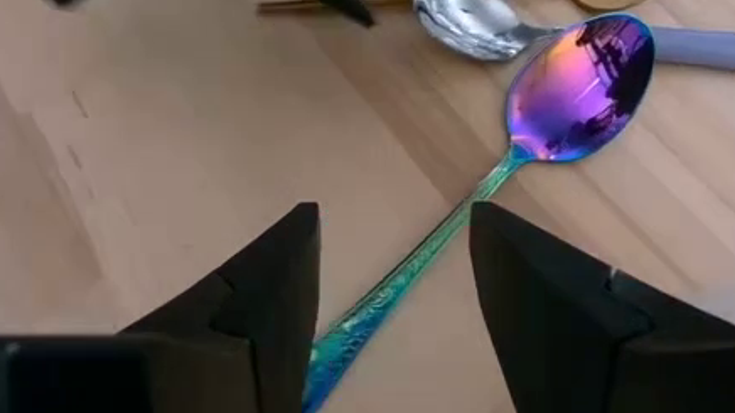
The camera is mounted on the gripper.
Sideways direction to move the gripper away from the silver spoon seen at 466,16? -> left
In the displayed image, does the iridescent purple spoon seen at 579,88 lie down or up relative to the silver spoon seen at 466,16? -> down
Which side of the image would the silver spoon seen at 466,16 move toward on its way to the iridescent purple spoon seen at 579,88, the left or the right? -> right
